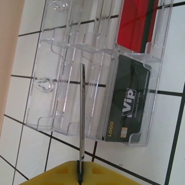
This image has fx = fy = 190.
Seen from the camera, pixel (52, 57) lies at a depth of 14.3 in.
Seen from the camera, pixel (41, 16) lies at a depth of 16.2 in.
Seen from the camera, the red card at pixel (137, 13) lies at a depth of 8.5 in.
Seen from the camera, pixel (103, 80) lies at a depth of 10.9 in.
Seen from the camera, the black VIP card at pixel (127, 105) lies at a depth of 7.9 in.
